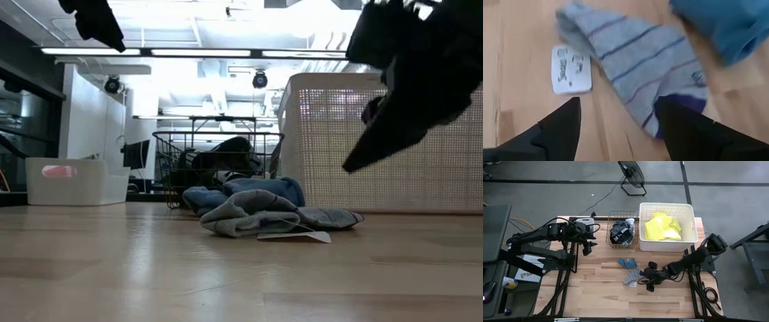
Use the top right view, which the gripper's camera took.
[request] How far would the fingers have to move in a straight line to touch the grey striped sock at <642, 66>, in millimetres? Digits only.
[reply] 60
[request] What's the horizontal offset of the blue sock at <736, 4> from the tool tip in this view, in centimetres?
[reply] right by 8.6
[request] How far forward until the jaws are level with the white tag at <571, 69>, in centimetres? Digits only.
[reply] 7.5
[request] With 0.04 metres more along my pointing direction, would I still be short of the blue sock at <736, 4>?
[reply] yep
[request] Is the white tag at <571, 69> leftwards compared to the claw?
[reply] yep
